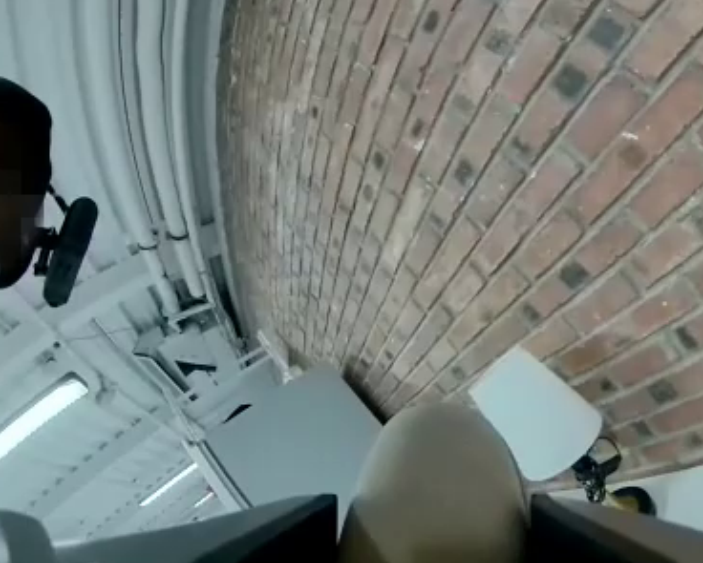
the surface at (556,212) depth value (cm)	34.9
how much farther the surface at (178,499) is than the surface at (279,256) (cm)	212.0
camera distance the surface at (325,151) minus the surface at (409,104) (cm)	24.0
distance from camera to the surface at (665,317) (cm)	24.4
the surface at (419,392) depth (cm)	79.0
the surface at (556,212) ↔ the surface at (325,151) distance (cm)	56.1
